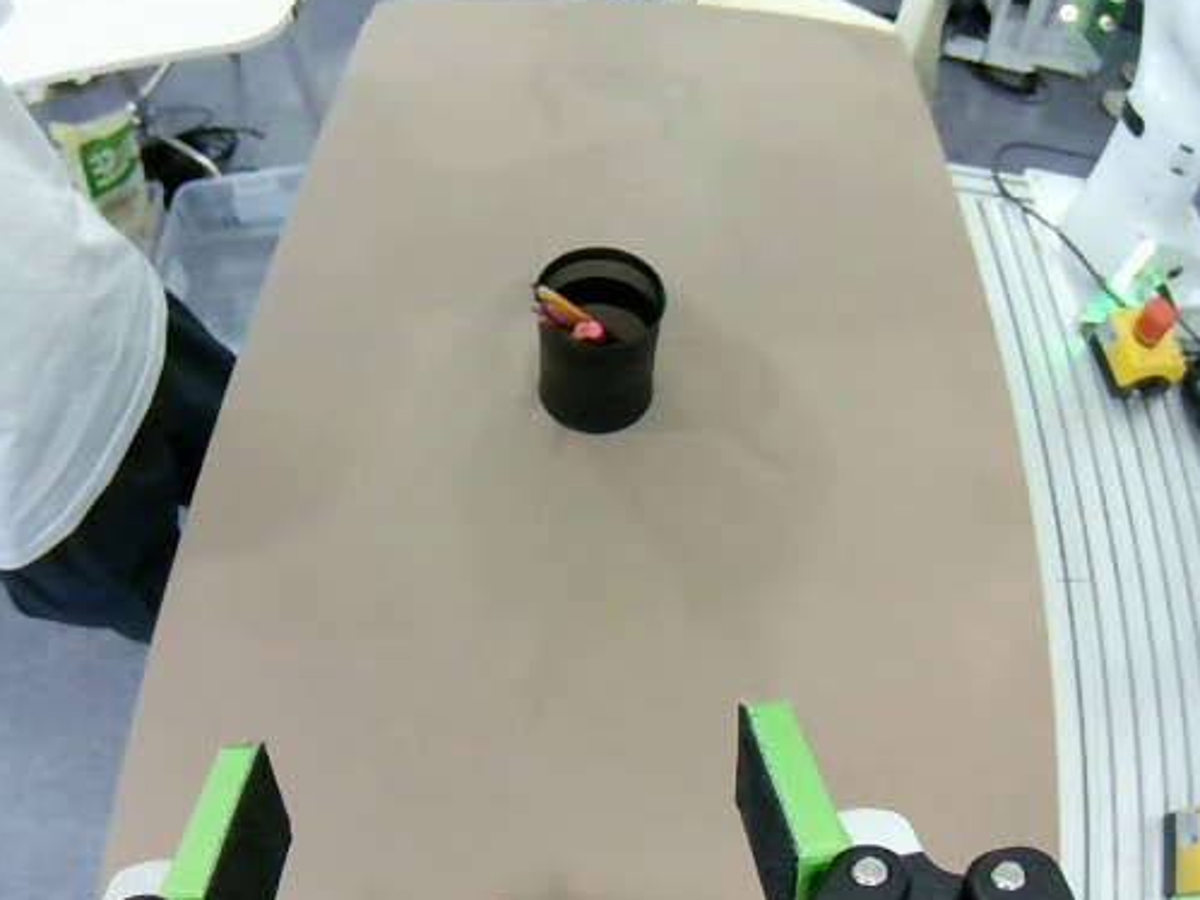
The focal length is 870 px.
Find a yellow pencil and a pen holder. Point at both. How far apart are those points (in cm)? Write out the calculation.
Yellow pencil: at (542, 292), depth ≈ 51.9 cm
Pen holder: at (595, 383), depth ≈ 55.0 cm
Gap in the image plane ≈ 6.2 cm
Depth gap = 55.0 - 51.9 = 3.1 cm
Total distance = sqrt(gap in the image plane^2 + depth gap^2) = sqrt(6.2^2 + 3.1^2) = 6.9 cm
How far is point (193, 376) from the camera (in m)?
0.891
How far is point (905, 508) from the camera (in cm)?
55.5
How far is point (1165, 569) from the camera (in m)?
0.651
